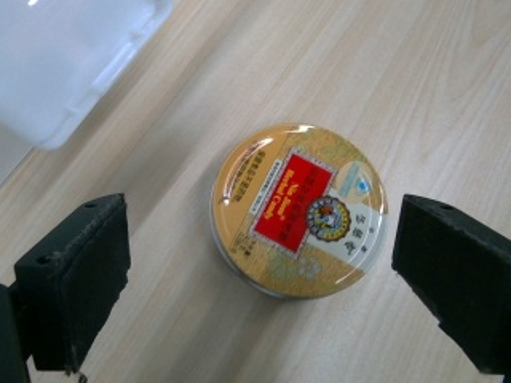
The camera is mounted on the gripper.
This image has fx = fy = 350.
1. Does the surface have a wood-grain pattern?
Yes, a light wood grain.
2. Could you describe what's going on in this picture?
A round gold tin of herbal candy with a red label sits on a light wood-grain surface. Black gripper fingers reach in from the left and right, on either side of the tin. Part of a translucent whitish plastic container shows in the top left corner.
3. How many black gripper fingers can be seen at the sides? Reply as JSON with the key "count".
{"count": 2}
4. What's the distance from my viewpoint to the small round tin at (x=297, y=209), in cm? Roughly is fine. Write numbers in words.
fourteen centimetres
